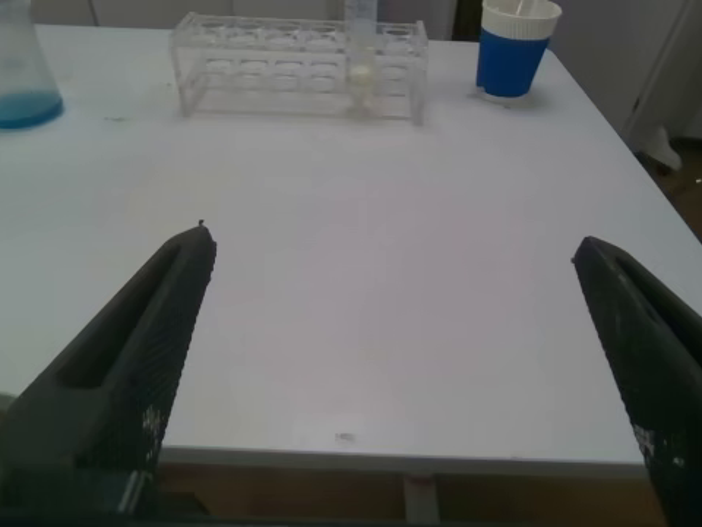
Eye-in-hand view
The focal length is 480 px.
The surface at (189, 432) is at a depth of 24cm.
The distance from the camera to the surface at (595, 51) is 144cm.
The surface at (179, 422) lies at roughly 24cm from the camera.
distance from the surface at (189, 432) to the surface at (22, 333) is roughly 13cm
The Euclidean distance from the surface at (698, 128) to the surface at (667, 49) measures 55cm.
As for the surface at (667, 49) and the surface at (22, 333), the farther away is the surface at (667, 49).
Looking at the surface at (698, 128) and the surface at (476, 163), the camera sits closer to the surface at (476, 163).
